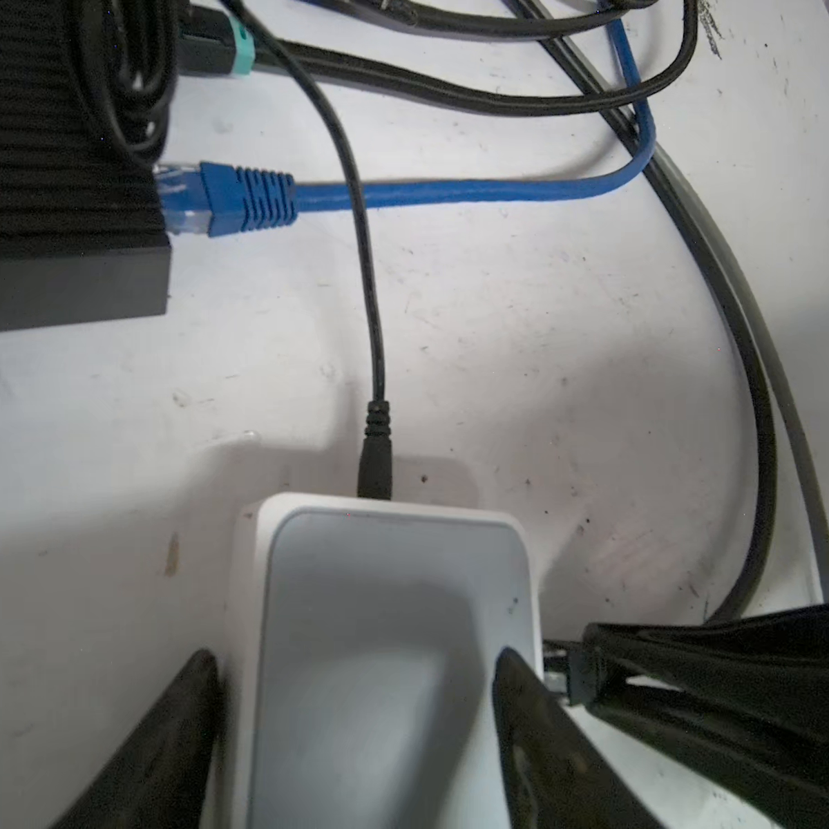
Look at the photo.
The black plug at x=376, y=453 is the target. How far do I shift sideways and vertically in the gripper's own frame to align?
right 1 cm and up 3 cm
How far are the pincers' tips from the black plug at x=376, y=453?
4 cm
